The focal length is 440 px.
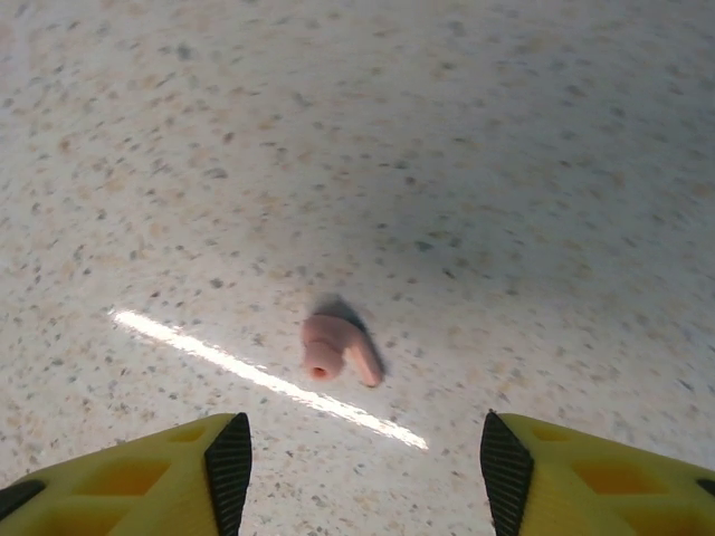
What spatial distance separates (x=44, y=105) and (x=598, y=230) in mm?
184

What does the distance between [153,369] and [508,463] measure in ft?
0.421

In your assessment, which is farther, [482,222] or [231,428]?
[482,222]

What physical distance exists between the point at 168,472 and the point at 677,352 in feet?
0.494

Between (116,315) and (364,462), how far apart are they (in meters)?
0.103

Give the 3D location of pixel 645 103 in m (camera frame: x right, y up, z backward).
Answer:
(0.084, 0.050, -0.127)

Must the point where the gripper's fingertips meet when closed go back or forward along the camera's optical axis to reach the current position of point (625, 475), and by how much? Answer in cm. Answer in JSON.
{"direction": "back", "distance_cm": 2.6}

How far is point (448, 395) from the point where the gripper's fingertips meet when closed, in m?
0.063

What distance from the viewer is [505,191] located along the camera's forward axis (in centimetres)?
13.5

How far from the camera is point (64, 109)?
0.143m

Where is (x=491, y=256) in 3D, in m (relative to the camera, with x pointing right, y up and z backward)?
(0.042, 0.005, -0.139)

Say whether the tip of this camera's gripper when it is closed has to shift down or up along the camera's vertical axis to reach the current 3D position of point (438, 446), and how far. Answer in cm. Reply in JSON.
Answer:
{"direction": "down", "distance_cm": 2.6}

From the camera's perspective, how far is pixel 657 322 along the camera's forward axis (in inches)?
5.43

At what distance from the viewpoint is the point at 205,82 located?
0.137 metres

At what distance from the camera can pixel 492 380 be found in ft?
0.480

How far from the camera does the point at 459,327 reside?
144 millimetres

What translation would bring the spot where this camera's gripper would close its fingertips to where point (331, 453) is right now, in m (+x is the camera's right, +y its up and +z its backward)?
(-0.011, -0.031, -0.064)

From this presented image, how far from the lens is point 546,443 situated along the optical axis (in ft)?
0.239

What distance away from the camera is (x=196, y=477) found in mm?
66

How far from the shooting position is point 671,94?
4.96 inches

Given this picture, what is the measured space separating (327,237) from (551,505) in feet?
0.328

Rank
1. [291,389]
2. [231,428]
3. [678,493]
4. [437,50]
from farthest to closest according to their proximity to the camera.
[291,389]
[437,50]
[231,428]
[678,493]

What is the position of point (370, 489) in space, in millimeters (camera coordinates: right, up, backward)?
(4, -79, -158)

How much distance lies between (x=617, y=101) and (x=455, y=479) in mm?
134

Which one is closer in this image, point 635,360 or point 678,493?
point 678,493

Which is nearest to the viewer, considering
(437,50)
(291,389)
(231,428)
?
(231,428)
